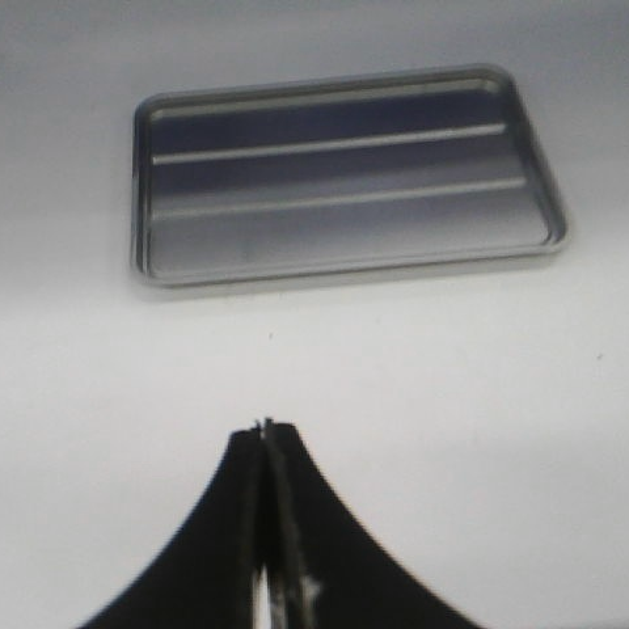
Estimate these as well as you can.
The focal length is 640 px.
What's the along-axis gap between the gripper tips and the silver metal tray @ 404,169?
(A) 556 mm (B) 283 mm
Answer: B
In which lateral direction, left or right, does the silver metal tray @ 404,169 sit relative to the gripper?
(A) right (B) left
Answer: A
